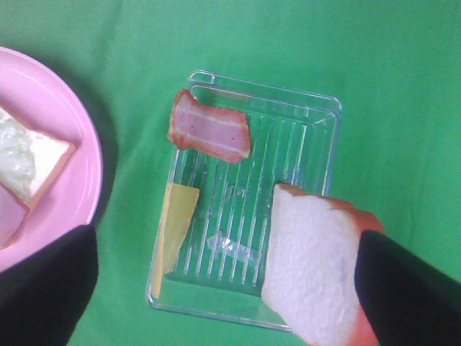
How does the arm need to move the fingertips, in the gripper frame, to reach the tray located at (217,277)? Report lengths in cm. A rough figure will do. left 1 cm, down 15 cm, forward 18 cm
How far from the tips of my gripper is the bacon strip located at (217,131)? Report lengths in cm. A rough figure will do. 23 cm
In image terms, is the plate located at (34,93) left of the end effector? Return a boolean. true
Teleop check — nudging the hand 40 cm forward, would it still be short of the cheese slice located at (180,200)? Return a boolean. false
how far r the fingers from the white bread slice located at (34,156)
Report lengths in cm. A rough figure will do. 26 cm
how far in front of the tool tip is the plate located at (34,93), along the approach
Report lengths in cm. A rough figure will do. 23 cm
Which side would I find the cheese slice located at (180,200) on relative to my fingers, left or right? left
